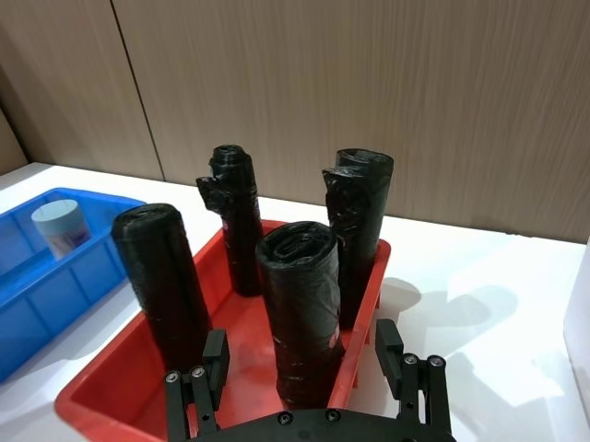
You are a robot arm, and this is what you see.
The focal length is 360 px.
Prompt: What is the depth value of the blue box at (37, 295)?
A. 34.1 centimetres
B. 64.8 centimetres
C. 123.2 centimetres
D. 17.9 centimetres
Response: A

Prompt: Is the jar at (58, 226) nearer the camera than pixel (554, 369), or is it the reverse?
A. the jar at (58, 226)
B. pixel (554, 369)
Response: B

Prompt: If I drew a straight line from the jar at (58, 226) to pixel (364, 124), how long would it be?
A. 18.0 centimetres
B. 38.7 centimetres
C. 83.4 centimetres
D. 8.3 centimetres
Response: B

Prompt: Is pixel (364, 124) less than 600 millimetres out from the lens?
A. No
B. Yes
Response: B

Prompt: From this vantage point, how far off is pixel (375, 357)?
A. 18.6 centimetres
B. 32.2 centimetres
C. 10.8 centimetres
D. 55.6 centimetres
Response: B

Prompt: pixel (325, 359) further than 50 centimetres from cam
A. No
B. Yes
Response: A

